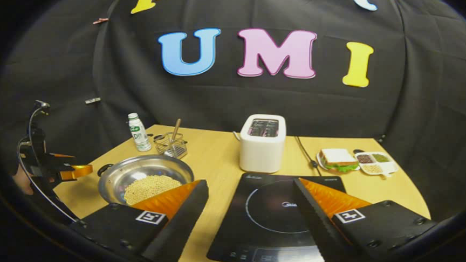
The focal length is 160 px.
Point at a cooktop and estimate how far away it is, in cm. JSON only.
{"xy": [271, 220], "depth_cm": 26.3}
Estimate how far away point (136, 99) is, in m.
0.809
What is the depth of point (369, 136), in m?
0.785
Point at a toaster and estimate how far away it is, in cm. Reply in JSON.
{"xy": [262, 142], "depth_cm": 41.2}
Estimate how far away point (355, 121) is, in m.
0.754
